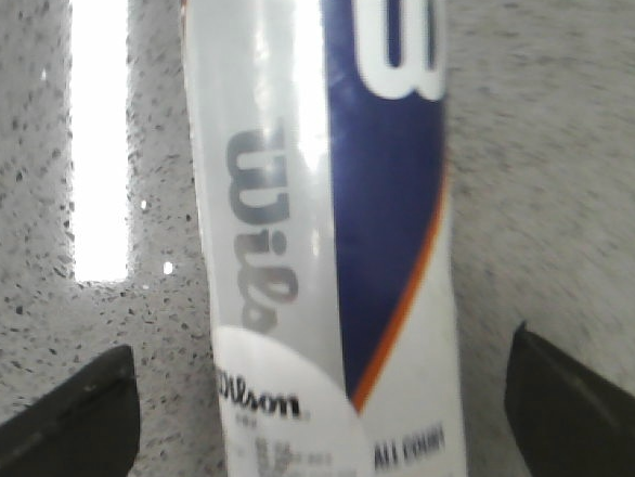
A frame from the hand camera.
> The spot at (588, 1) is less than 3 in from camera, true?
No.
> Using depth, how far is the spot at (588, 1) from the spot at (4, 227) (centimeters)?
23.0 cm.
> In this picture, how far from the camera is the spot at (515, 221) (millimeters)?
212 mm.
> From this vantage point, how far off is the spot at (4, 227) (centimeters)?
18.1 cm.
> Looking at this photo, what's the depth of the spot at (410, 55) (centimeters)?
11.9 cm.
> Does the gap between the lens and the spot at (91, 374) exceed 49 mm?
Yes.
